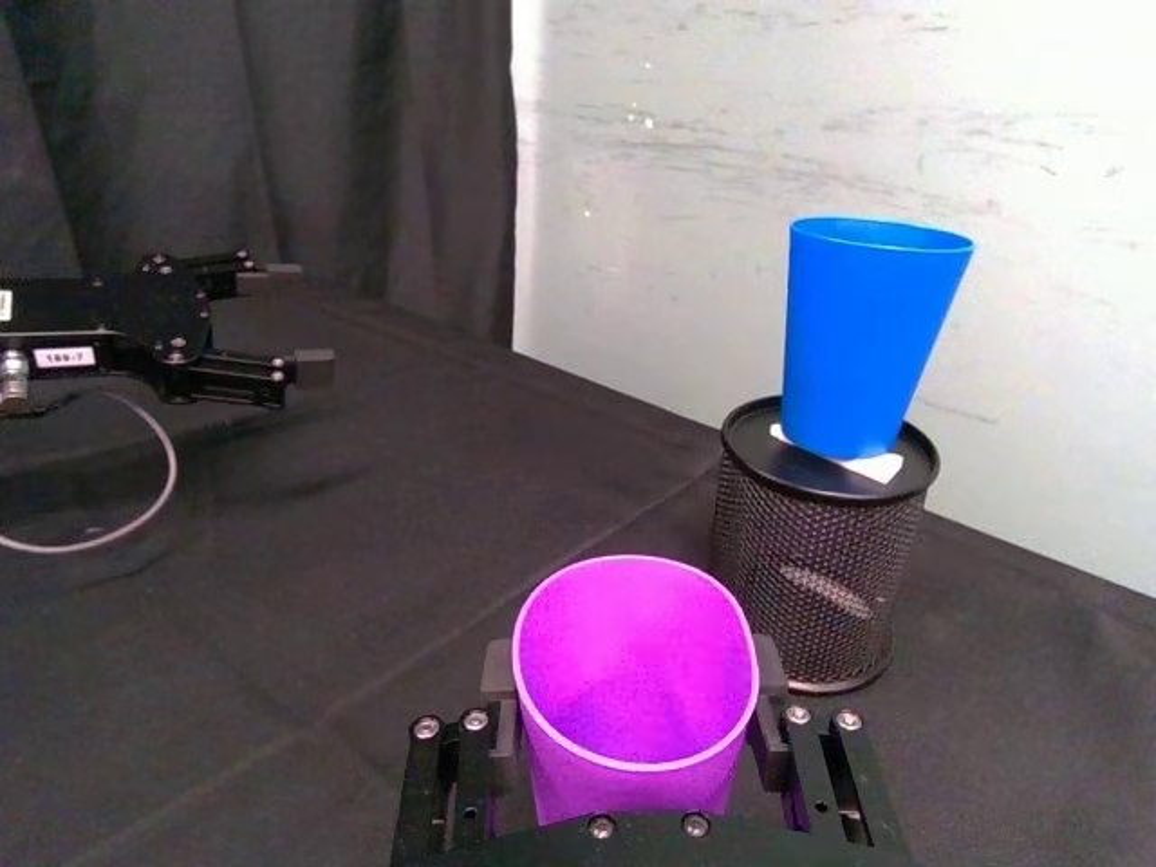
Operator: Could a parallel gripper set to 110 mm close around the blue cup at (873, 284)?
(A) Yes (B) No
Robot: A
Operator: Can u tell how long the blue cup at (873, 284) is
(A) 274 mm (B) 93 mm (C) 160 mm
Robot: B
